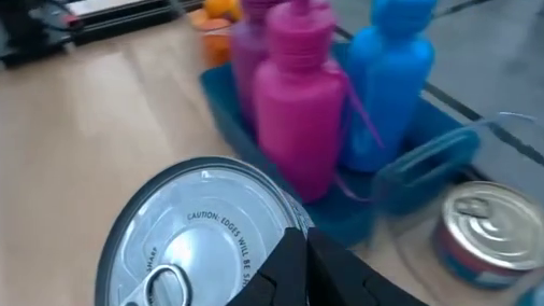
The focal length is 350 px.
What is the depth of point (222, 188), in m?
0.131
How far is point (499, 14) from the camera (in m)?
2.485
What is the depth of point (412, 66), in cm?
28.0
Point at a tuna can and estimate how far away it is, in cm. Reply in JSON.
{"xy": [497, 239], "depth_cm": 27.9}
